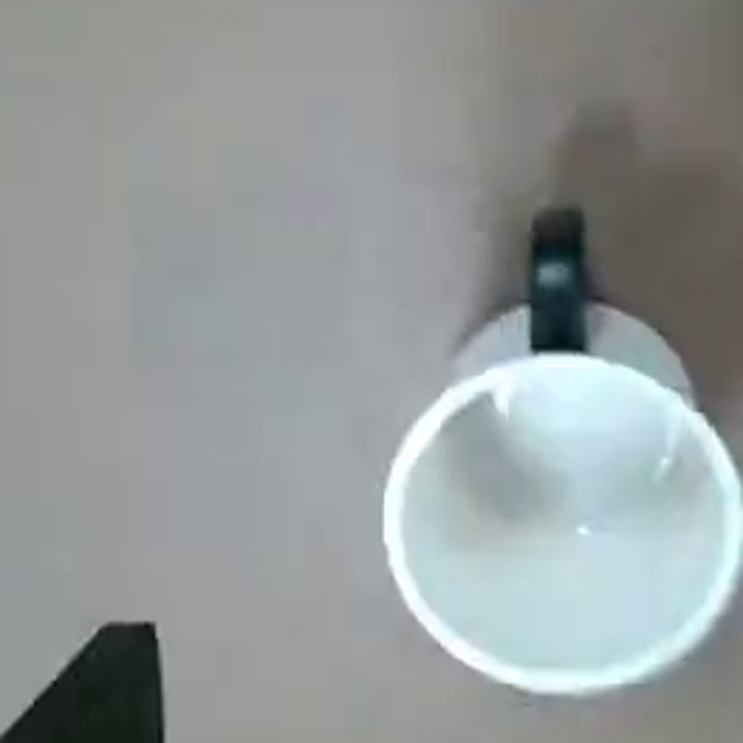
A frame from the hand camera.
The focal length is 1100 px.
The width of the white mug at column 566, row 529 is 4 inches.
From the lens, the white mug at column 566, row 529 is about 15 inches away.
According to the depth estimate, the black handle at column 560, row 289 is 12 inches from the camera.
